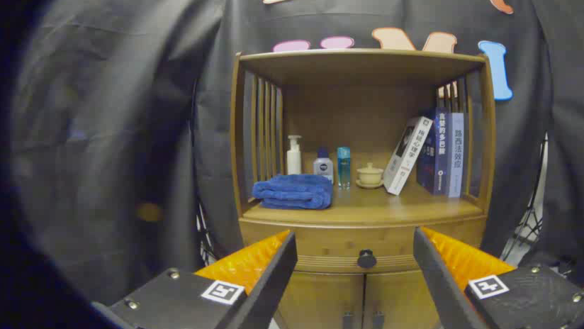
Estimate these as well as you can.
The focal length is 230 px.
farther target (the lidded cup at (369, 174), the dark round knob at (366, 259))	the lidded cup
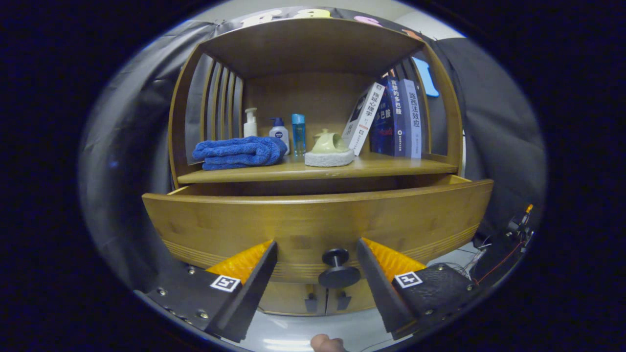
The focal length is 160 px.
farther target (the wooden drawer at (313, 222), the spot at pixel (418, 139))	the spot at pixel (418, 139)
